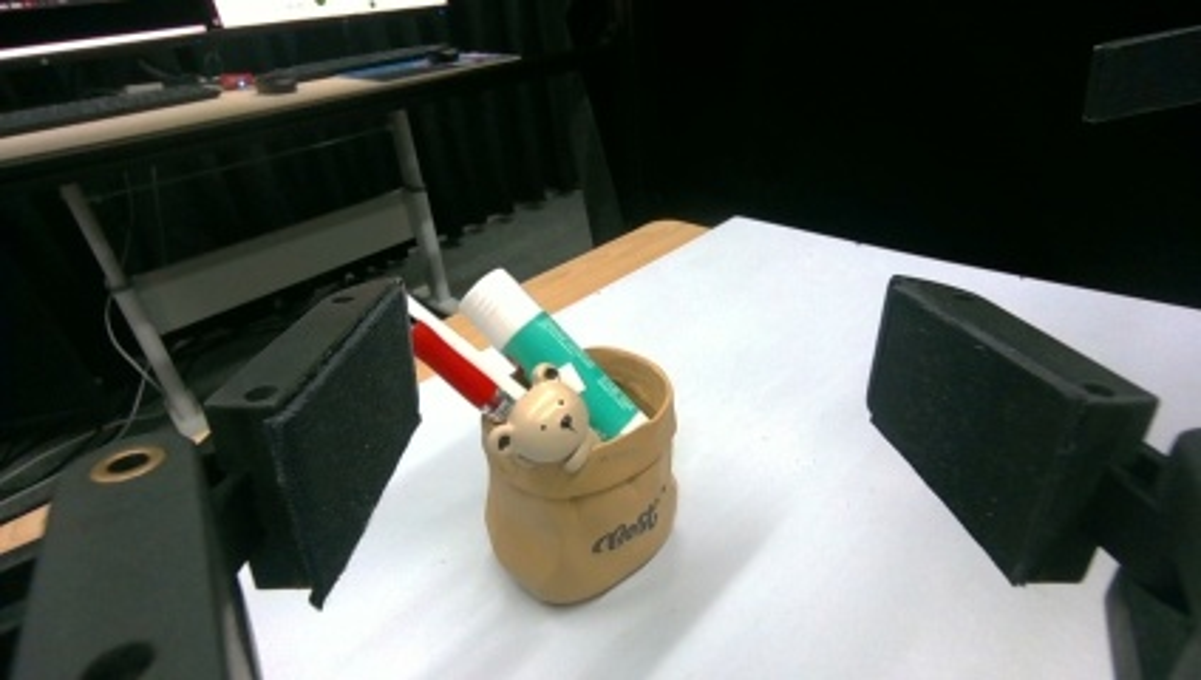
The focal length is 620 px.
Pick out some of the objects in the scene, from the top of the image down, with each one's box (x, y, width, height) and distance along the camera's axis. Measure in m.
- black keyboard: [258, 45, 192, 37]; 1.324 m
- black computer mouse: [255, 74, 42, 20]; 1.194 m
- black keyboard: [0, 85, 221, 51]; 1.094 m
- green glue stick: [459, 269, 187, 170]; 0.247 m
- red pen: [411, 320, 102, 102]; 0.219 m
- brown bear pen holder: [484, 348, 193, 256]; 0.229 m

